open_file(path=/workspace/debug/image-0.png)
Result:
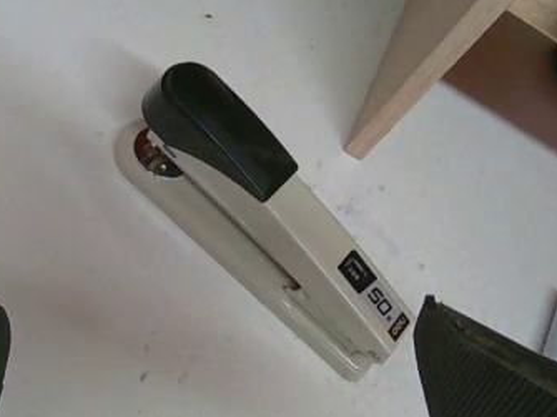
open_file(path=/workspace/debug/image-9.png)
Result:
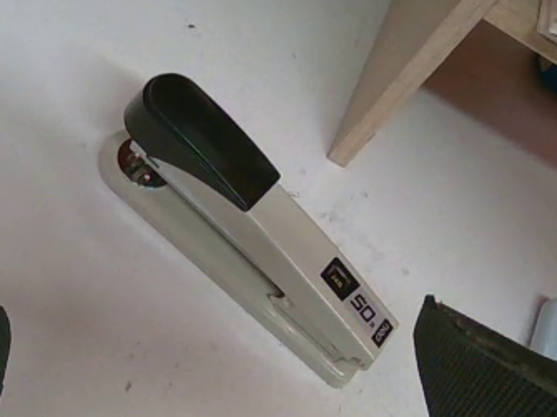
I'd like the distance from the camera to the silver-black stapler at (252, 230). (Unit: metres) 0.259m
